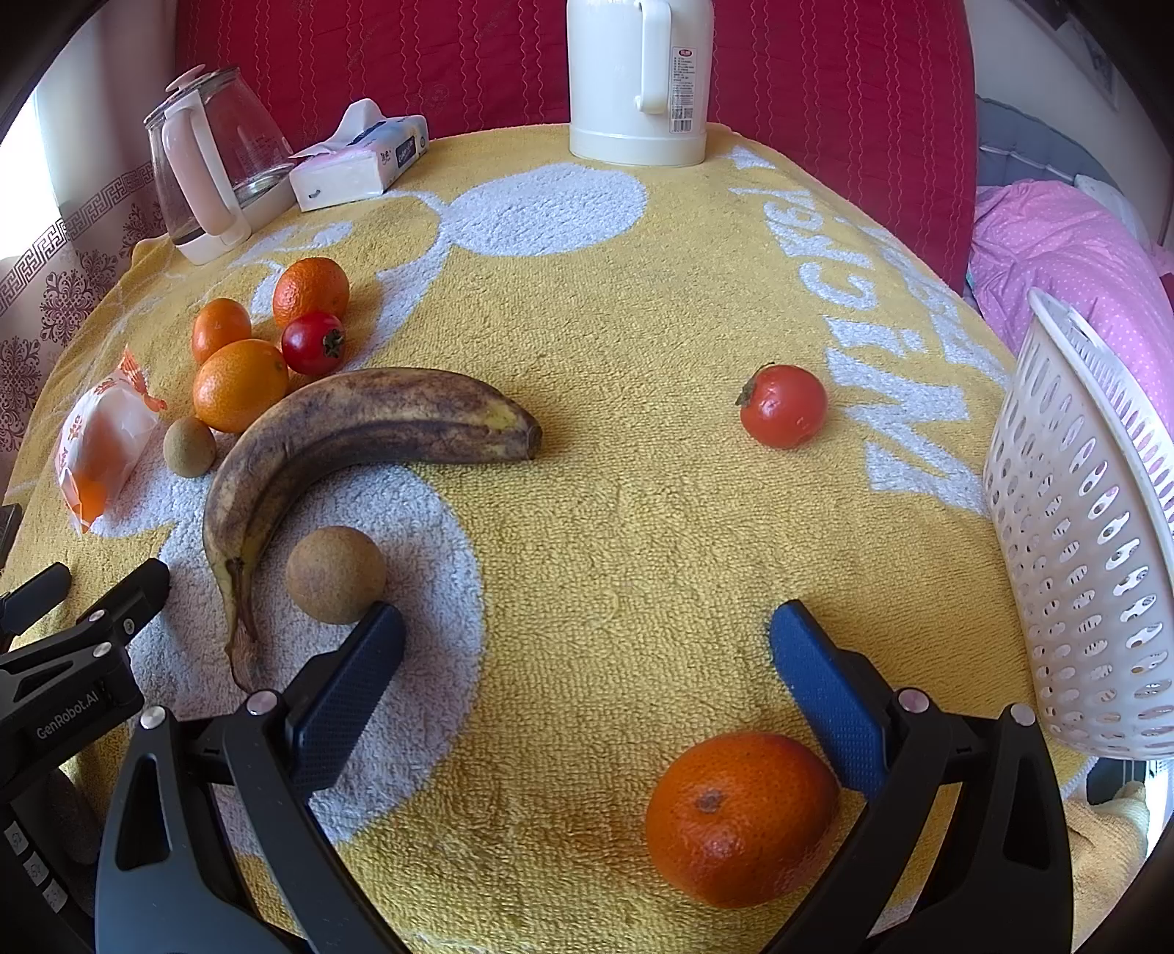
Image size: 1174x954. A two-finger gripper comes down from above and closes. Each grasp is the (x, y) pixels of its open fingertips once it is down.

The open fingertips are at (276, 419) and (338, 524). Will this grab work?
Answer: Yes

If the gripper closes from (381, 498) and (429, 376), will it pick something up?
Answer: Yes

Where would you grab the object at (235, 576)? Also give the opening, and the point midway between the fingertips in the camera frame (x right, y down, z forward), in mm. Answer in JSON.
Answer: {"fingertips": [[376, 363], [474, 541]], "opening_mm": 90, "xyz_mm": [-53, -15, 136]}

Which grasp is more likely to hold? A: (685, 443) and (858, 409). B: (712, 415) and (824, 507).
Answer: A

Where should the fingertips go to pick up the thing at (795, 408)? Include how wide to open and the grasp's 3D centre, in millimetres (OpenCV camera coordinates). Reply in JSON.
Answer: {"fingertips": [[729, 376], [829, 463]], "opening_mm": 46, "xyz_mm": [65, -21, 137]}

